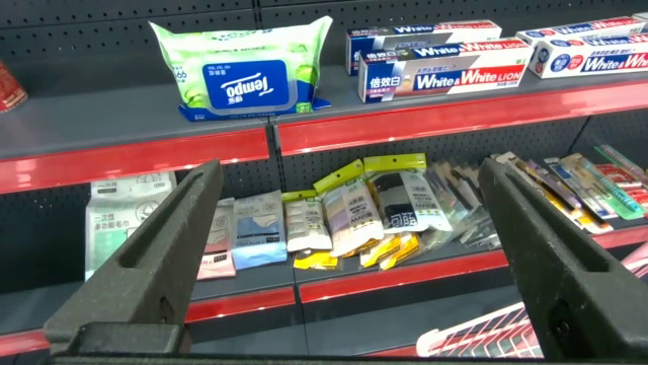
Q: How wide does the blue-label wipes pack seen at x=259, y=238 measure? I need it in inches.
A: 4.3 in wide.
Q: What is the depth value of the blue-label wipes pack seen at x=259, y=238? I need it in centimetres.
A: I'd estimate 75.7 cm.
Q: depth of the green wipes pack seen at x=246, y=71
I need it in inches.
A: 15.4 in or so.
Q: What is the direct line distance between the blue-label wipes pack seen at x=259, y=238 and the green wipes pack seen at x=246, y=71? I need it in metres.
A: Straight line: 0.450 m.
